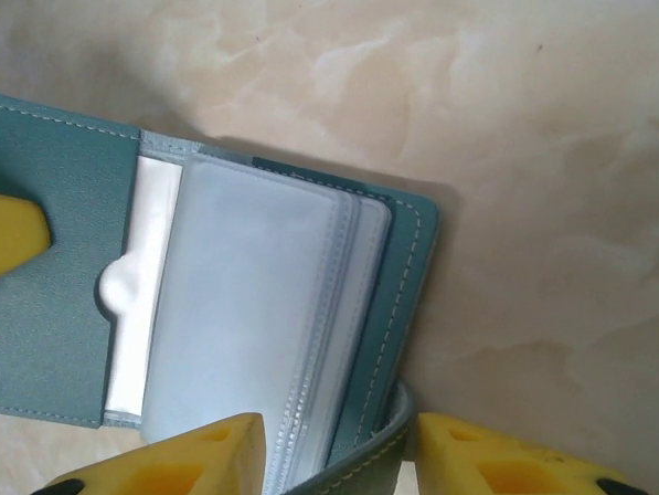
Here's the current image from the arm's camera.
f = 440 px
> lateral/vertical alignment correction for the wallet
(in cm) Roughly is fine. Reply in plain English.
About 3cm to the left and 2cm up.
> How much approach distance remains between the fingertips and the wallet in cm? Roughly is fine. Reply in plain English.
The wallet: 4cm.
